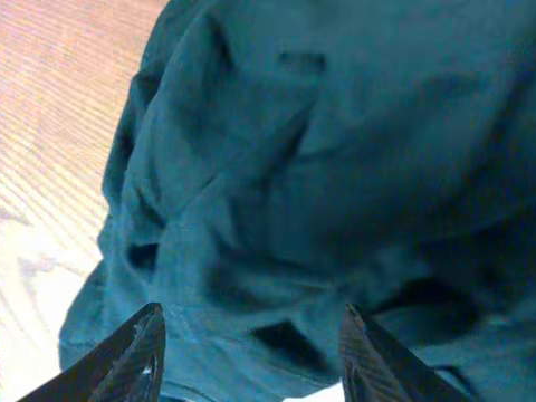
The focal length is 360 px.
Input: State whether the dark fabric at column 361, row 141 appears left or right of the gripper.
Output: right
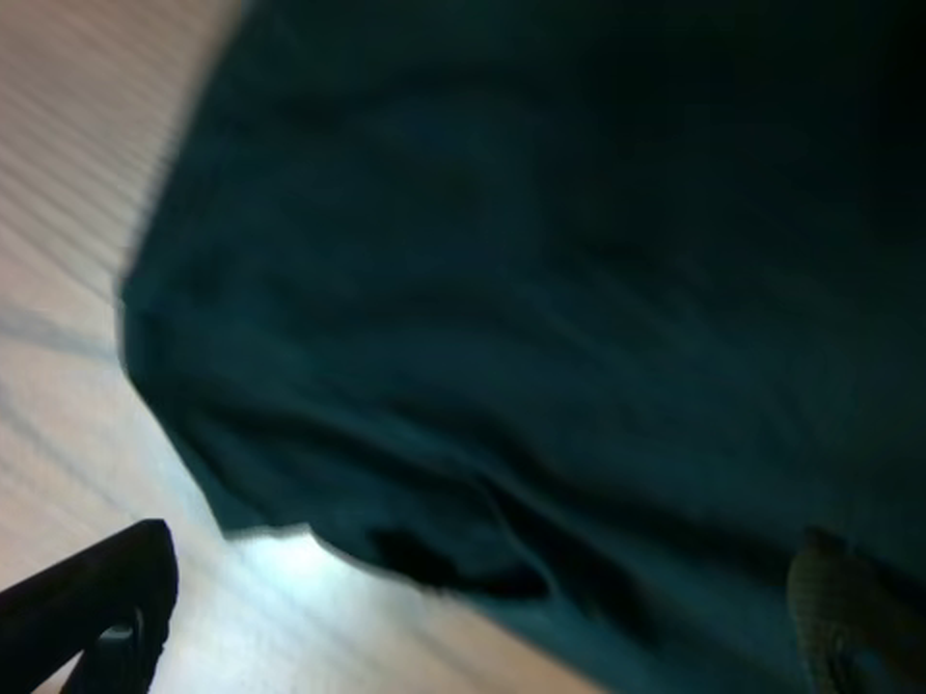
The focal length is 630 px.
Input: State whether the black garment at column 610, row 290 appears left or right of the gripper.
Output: right
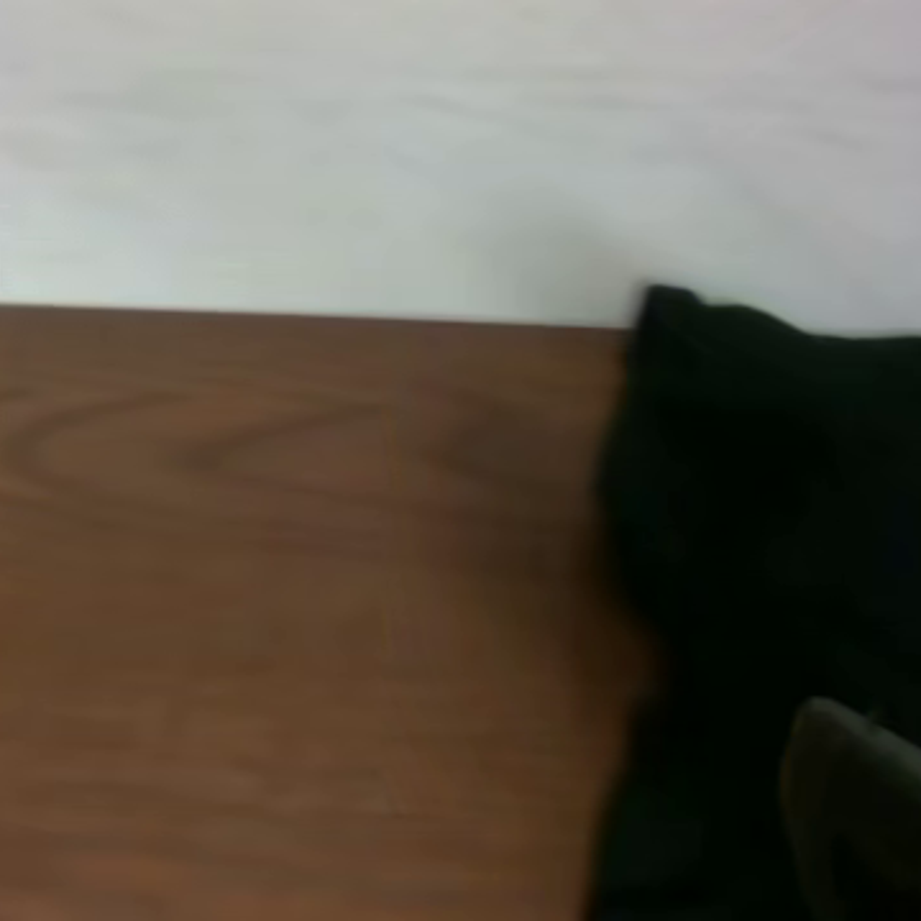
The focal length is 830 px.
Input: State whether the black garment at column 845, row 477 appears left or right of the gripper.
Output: right
